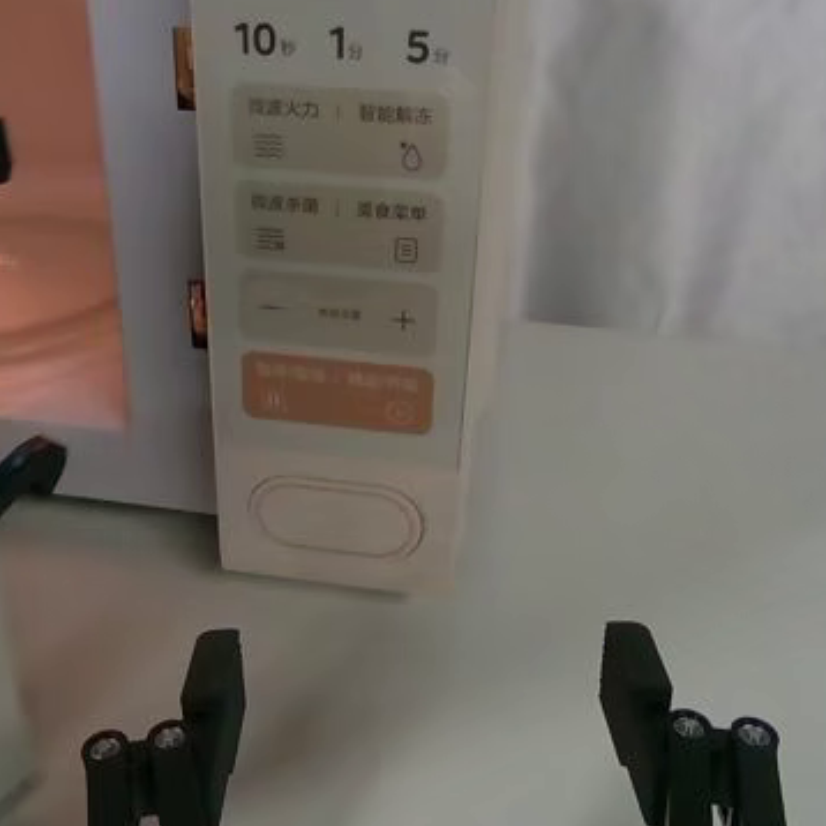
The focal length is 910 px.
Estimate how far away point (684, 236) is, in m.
0.598
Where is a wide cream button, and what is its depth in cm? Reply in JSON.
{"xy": [331, 515], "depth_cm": 29.6}
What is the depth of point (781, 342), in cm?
61.4
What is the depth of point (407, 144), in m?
0.240
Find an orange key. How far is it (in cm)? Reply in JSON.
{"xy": [340, 393], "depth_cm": 27.6}
